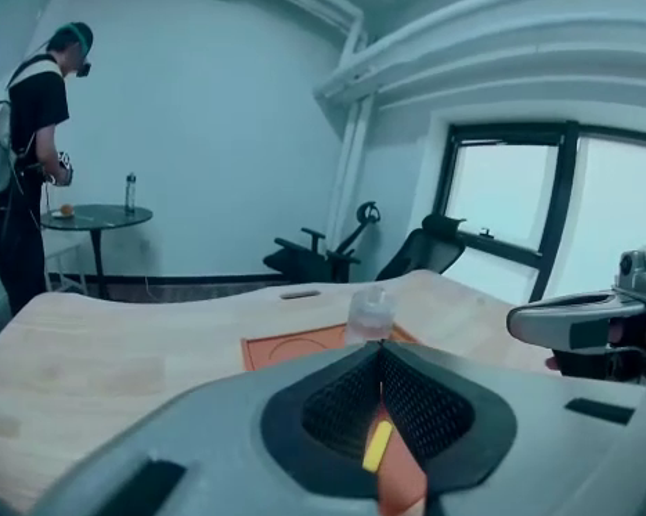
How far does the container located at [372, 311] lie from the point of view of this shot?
~26 cm.
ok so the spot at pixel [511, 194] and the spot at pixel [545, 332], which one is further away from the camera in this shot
The spot at pixel [511, 194].
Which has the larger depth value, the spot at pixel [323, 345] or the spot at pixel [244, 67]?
The spot at pixel [244, 67].
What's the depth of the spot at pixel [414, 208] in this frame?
~136 cm.
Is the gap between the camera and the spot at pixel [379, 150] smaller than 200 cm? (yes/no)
Yes.
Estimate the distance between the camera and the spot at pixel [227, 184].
~172 cm.
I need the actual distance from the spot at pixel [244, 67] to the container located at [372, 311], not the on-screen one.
~214 cm.
